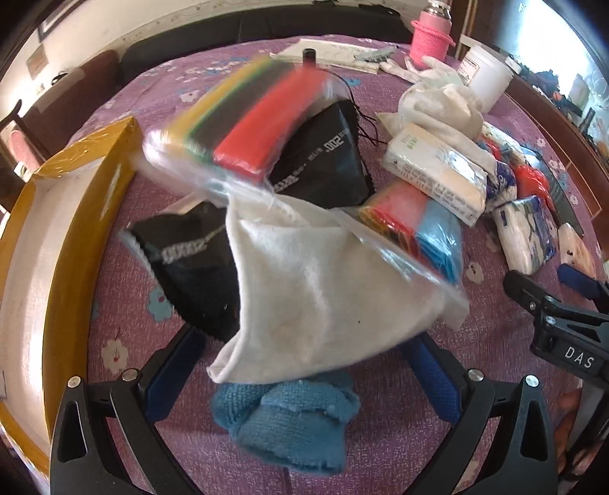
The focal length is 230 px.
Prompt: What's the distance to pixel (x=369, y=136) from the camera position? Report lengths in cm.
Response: 18

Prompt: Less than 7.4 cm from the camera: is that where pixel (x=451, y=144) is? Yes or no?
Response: no

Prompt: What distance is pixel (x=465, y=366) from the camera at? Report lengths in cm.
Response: 10

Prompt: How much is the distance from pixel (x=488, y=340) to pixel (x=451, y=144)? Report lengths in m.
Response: 0.13

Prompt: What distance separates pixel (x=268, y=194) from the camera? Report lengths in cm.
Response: 8

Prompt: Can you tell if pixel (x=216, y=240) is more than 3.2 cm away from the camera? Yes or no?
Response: yes

